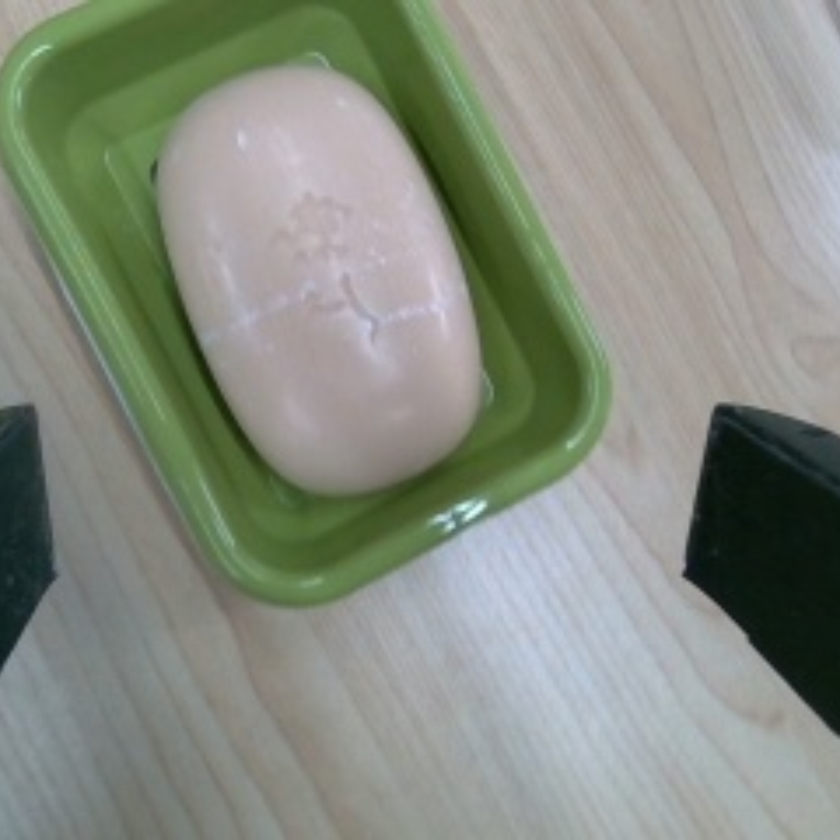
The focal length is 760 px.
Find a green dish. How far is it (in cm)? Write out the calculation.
Position in the image: (110, 68)
Edges: (100, 355), (507, 152)
Apparent span = sqrt((507 - 100)^2 + (355 - 152)^2) = 455 px
Physical span: about 9.3 cm
Depth = focal length * physical span / apparent span = 760 * 9.3 / 455 = 15.5 cm
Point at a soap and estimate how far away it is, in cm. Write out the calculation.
Position in the image: (320, 281)
Edges: (252, 75), (388, 484)
Apparent span = sqrt((388 - 252)^2 + (484 - 75)^2) = 431 px
Physical span: about 8.8 cm
Depth = focal length * physical span / apparent span = 760 * 8.8 / 431 = 15.5 cm
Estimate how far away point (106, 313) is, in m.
0.148
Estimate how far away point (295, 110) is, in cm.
15.2
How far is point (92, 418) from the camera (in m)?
0.182
